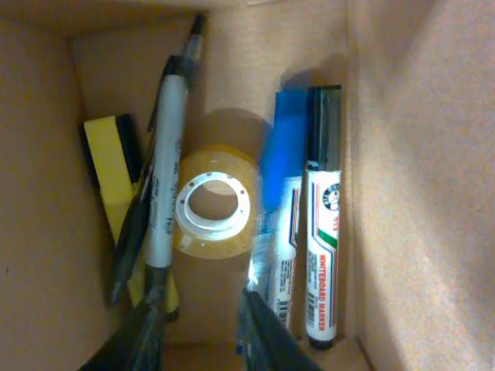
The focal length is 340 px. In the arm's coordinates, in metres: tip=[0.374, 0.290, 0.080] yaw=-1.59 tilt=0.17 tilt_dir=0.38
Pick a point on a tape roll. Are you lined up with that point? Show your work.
Tape roll: at (210, 238)
Where the gripper would land: (216, 205)
Error right in the image ≈ -0.002 m
Error up in the image ≈ -0.011 m
Image right, in the arm's axes = (cos(yaw), sin(yaw)) = (cos(-1.59), sin(-1.59)) = (-0.019, -1.000)
Image up, in the arm's axes = (-sin(yaw), cos(yaw)) = (1.000, -0.019)
Move = error right * image right + error up * image up = -0.002 * (-0.019, -1.000) + (-0.011) * (1.000, -0.019) = (-0.011, 0.002) m
New position = tip + move = (0.374, 0.290) + (-0.011, 0.002) = (0.363, 0.292) m
Length of the move = sqrt((-0.011)^2 + 0.002^2) = 0.011 m
Lined up (within 0.02 m)? 0.011 < 0.02, so yes
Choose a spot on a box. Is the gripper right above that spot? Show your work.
Box: at (4, 70)
Where the gripper would land: (216, 205)
Error right in the image ≈ -0.070 m
Error up in the image ≈ 0.066 m
Image right, in the arm's axes = (cos(yaw), sin(yaw)) = (cos(-1.59), sin(-1.59)) = (-0.019, -1.000)
Image up, in the arm's axes = (-sin(yaw), cos(yaw)) = (1.000, -0.019)
Move = error right * image right + error up * image up = -0.070 * (-0.019, -1.000) + 0.066 * (1.000, -0.019) = (0.067, 0.069) m
New position = tip + move = (0.374, 0.290) + (0.067, 0.069) = (0.441, 0.359) m
Length of the move = sqrt(0.067^2 + 0.069^2) = 0.096 m
Lined up (within 0.02 m)? 0.096 >= 0.02, so no
